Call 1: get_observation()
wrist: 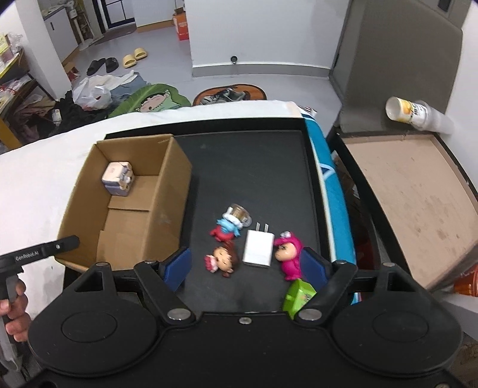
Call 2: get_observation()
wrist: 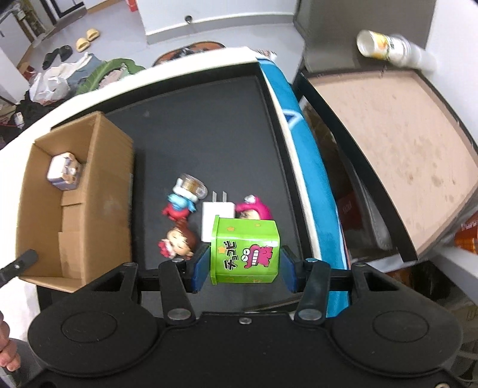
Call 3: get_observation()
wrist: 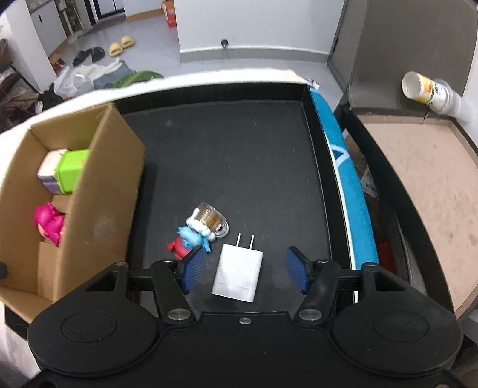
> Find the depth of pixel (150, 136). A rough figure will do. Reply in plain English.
Somewhere near 28 cm.
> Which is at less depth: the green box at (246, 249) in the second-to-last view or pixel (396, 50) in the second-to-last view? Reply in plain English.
The green box at (246, 249) in the second-to-last view, it seems.
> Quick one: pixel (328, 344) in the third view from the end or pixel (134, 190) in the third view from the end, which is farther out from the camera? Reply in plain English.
Pixel (134, 190) in the third view from the end is deeper.
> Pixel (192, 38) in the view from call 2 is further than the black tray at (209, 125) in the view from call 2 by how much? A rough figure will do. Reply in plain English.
Roughly 74 cm.
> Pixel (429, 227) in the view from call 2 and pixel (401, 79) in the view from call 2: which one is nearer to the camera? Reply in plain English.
I'd say pixel (429, 227) in the view from call 2.
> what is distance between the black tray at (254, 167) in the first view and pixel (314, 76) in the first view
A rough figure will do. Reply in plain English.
Best guess: 131 cm.
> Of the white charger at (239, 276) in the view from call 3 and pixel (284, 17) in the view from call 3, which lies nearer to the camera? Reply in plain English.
The white charger at (239, 276) in the view from call 3 is closer to the camera.
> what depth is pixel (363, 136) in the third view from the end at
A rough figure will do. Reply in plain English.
44 cm or so.
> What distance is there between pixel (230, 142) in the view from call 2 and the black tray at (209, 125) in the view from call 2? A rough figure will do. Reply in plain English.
Approximately 4 cm.
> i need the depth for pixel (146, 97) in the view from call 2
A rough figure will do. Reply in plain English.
Approximately 33 cm.
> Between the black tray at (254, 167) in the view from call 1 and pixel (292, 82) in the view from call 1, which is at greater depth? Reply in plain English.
The farther one is pixel (292, 82) in the view from call 1.
